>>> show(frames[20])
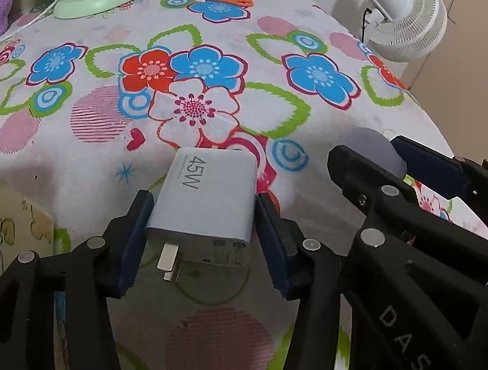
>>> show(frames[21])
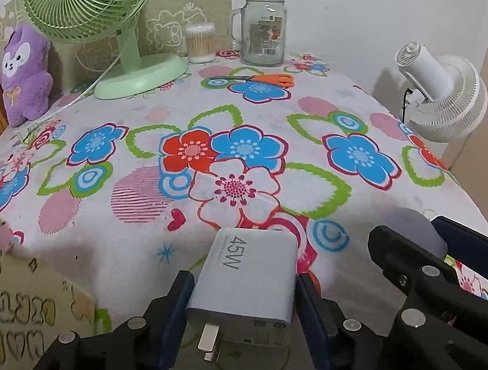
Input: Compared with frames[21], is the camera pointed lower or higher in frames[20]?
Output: Lower.
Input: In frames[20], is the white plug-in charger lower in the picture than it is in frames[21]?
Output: No.
